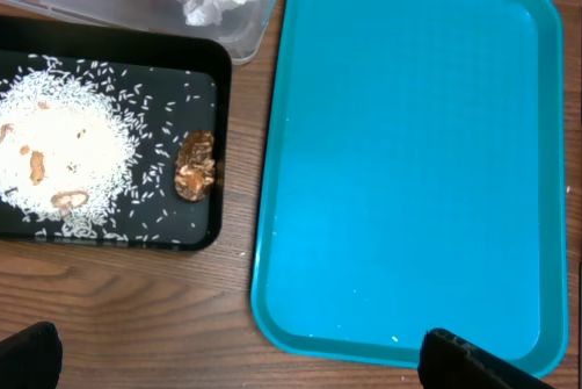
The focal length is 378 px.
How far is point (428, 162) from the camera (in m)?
0.376
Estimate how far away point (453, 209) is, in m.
0.371
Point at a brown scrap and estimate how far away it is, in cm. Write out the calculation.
Location: (196, 163)
Opposite edges: (194, 131), (194, 201)
Span in the image = 201 - 131 = 70 px
Actual span ≈ 6.0 cm
Depth = focal length · actual span / span in the image = 378 · 6.0 / 70 = 32.4 cm
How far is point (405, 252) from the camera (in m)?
0.357
